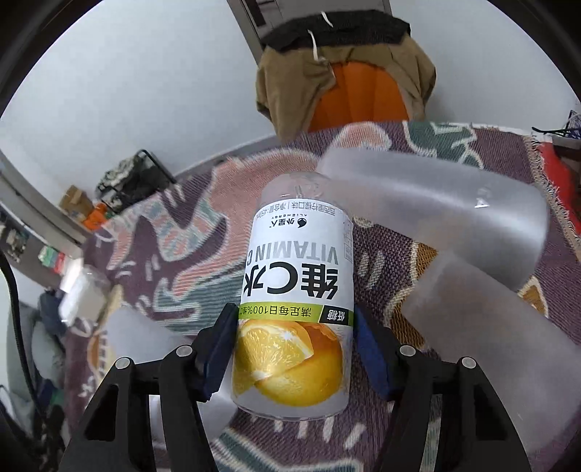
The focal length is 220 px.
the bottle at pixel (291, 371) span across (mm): 54
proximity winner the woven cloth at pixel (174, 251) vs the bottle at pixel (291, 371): bottle
